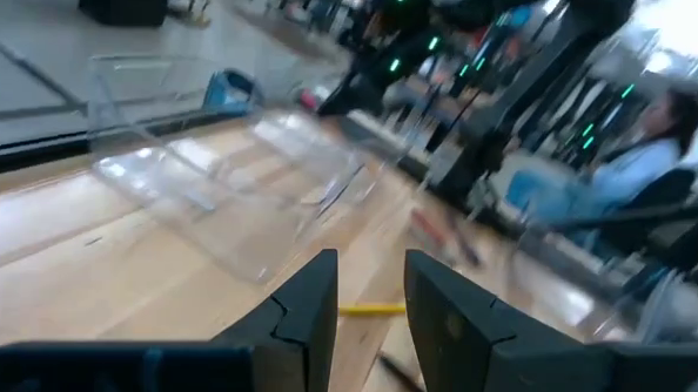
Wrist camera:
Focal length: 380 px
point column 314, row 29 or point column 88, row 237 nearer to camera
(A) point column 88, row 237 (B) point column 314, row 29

A

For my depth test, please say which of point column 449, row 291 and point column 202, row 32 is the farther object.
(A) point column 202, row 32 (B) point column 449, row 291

A

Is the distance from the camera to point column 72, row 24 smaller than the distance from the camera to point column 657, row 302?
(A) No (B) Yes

A

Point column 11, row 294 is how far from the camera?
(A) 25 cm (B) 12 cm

A

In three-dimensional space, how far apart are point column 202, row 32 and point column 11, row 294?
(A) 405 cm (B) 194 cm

A

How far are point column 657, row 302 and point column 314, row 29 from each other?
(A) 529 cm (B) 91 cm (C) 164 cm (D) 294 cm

A

